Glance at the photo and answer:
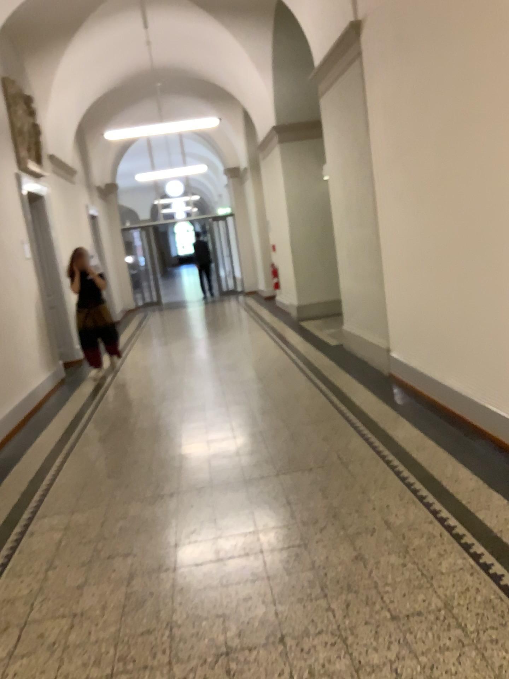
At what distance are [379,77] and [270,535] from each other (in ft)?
11.6

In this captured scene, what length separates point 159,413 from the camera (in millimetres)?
4977

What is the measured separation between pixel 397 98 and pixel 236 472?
9.41 ft

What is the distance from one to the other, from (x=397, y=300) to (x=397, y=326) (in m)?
0.24

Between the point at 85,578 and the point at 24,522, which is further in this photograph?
the point at 24,522

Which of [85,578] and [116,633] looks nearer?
[116,633]

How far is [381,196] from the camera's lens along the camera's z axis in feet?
15.7

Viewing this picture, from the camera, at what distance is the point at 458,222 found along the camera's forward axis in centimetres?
348

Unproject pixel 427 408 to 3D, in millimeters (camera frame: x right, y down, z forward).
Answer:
(1269, 525, 4234)

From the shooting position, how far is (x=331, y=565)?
2.42 metres

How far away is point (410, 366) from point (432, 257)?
1.09 metres

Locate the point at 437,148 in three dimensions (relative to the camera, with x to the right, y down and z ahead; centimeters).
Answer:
(115, -119, 362)

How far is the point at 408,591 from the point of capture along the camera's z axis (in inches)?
86.1

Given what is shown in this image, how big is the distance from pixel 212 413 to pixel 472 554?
2.74 metres

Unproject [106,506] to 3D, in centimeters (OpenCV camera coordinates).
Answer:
(-86, 98, 331)

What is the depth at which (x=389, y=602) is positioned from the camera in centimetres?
214

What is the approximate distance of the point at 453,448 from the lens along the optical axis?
344 centimetres

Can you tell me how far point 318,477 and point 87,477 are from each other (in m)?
1.55

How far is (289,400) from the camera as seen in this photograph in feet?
16.0

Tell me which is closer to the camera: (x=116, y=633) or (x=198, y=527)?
(x=116, y=633)

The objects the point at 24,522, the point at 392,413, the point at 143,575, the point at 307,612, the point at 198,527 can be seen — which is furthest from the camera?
the point at 392,413

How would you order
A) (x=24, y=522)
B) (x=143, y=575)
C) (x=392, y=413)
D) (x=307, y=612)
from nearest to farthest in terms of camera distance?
(x=307, y=612), (x=143, y=575), (x=24, y=522), (x=392, y=413)

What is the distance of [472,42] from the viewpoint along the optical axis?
3.06 meters
